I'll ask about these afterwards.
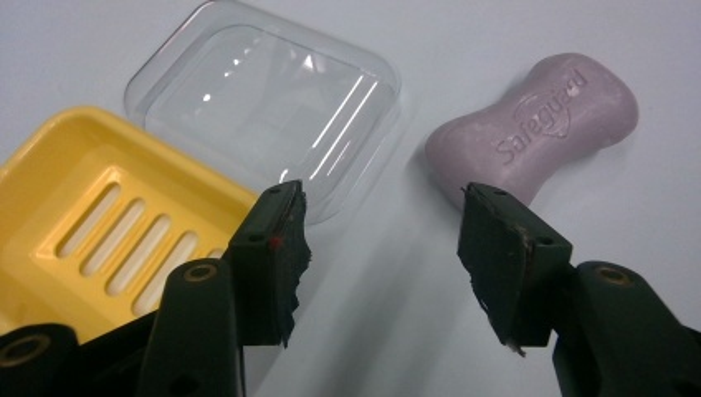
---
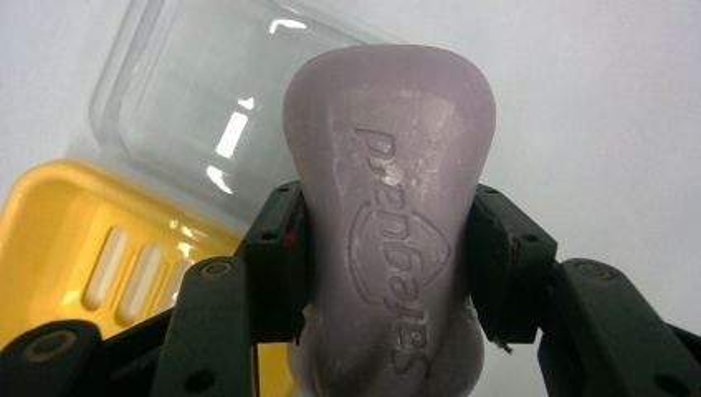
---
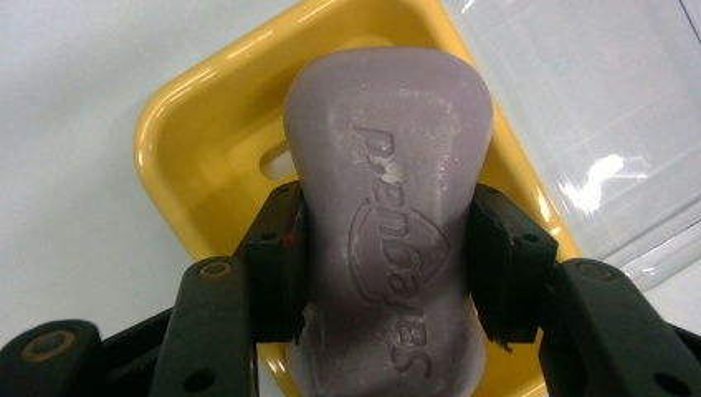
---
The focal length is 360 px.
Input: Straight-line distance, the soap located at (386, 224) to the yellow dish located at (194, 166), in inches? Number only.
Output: 2.6
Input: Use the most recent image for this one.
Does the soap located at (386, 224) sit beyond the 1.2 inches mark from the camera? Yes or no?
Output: yes
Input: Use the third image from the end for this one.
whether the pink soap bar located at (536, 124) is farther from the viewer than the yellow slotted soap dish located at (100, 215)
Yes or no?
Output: no
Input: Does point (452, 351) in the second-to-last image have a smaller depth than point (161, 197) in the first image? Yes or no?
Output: yes
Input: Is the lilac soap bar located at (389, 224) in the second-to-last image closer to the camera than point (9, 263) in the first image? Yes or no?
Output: yes
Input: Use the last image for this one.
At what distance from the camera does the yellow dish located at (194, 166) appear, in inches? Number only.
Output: 4.2
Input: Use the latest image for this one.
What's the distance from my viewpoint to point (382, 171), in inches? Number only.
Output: 2.8
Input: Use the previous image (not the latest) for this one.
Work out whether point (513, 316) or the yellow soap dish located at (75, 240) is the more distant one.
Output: yellow soap dish located at (75, 240)
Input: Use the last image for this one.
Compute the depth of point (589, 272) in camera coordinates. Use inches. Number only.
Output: 2.6
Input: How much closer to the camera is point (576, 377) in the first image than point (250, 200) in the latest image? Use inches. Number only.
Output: 2.1
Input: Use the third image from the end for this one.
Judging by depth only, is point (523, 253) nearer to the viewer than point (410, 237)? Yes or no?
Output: yes
